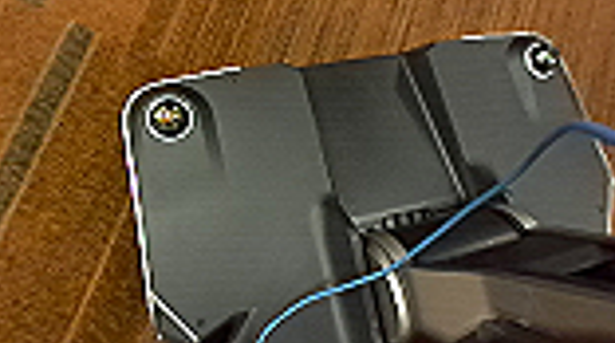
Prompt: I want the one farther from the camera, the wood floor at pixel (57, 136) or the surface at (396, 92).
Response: The wood floor at pixel (57, 136) is more distant.

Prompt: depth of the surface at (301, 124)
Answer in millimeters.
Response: Close to 451 mm.

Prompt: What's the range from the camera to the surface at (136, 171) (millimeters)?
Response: It's 405 mm away.

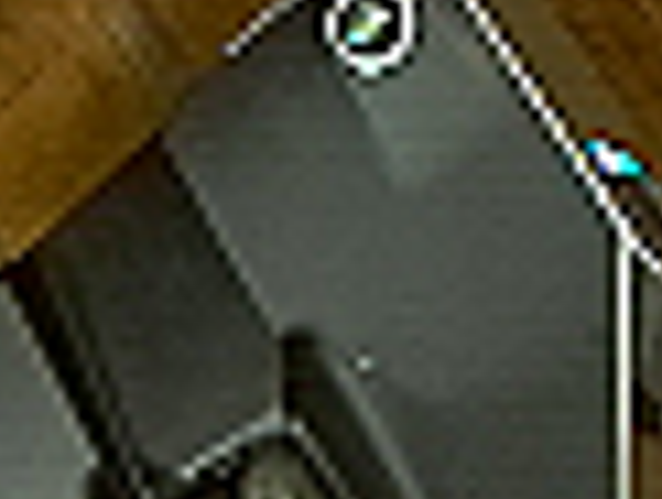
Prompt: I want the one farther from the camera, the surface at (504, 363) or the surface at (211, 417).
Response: The surface at (211, 417) is more distant.

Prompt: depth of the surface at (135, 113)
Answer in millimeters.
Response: Close to 1015 mm.

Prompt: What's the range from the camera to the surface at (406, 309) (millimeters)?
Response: It's 611 mm away.

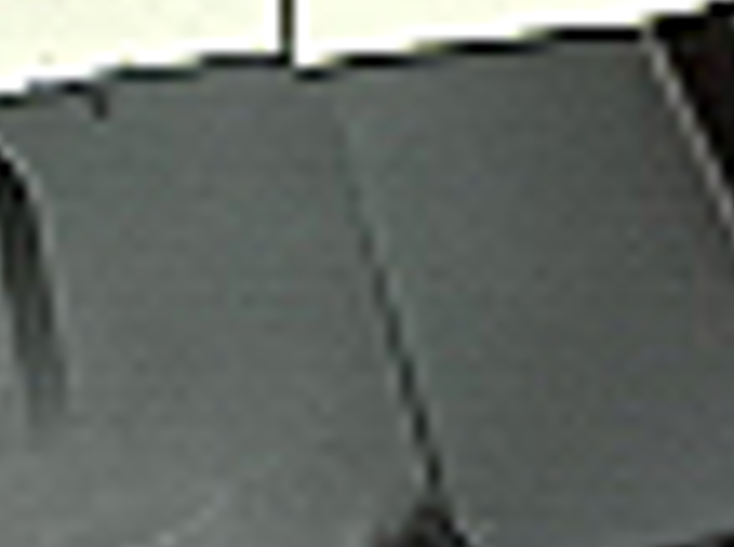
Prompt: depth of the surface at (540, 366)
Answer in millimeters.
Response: Close to 507 mm.

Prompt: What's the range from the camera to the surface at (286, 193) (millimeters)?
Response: It's 474 mm away.

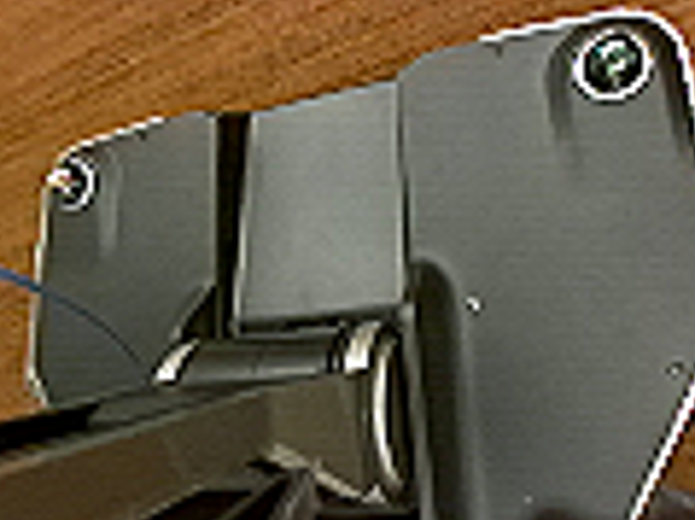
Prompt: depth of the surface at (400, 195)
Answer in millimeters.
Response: Close to 485 mm.

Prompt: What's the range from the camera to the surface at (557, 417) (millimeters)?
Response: It's 377 mm away.

